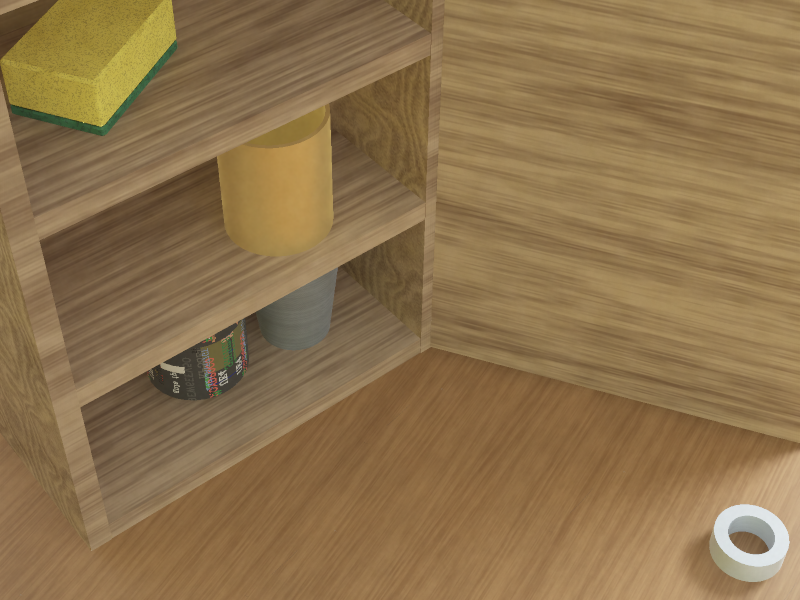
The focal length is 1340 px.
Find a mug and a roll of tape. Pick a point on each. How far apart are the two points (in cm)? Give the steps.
Mug: at (280, 187), depth: about 86.6 cm
Roll of tape: at (740, 559), depth: about 90.8 cm
Offset in the image plane: about 39.4 cm
Depth offset = 90.8 - 86.6 = 4.2 cm
Total distance = sqrt(offset in the image plane^2 + depth offset^2) = sqrt(39.4^2 + 4.2^2) = 39.6 cm
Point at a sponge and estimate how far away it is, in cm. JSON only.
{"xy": [88, 61], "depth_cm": 75.8}
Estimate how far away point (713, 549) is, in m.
0.926
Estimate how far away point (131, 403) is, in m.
1.000
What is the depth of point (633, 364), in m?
1.001
